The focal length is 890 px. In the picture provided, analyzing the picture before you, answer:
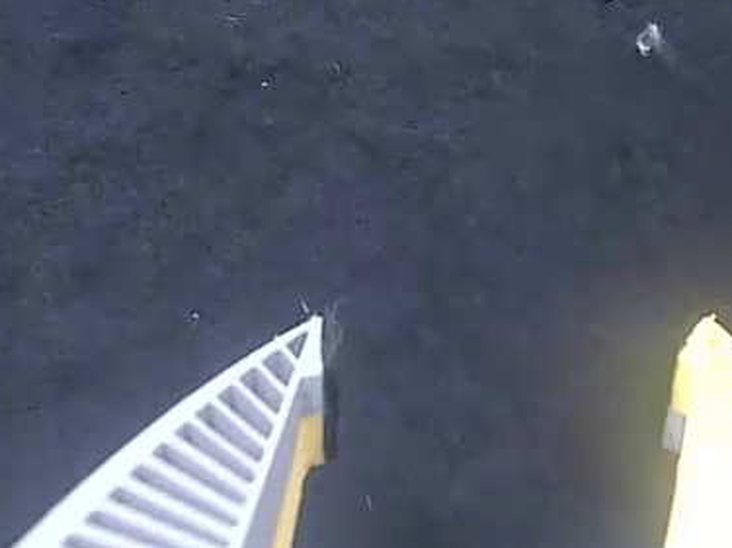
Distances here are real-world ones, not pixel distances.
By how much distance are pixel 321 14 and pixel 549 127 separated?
0.062 metres

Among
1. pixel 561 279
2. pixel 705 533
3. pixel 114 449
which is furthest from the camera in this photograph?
pixel 561 279

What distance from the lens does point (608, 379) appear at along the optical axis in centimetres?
19.4

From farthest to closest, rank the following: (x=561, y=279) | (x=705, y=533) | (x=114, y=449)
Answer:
(x=561, y=279)
(x=114, y=449)
(x=705, y=533)

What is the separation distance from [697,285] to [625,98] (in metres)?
0.052

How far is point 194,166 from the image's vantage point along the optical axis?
19.1cm

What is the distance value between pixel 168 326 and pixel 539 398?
0.078m

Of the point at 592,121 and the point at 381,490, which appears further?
the point at 592,121

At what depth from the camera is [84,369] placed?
0.566 ft

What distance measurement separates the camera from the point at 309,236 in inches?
7.52

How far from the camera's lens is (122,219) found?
18.4cm

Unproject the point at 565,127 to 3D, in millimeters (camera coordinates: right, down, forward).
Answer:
(49, -36, 214)

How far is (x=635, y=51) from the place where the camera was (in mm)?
228

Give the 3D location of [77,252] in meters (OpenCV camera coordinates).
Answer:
(-0.057, -0.004, 0.180)

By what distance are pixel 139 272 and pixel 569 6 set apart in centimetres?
13.0

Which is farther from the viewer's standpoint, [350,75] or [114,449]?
[350,75]

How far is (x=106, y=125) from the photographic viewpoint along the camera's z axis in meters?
0.190

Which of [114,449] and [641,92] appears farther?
[641,92]

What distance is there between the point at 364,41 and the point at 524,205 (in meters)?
0.055

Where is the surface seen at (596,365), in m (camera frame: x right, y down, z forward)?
(0.051, 0.020, 0.194)

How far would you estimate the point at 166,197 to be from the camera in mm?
188

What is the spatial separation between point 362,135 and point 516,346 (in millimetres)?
59

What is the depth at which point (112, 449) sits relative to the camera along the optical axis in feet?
0.554
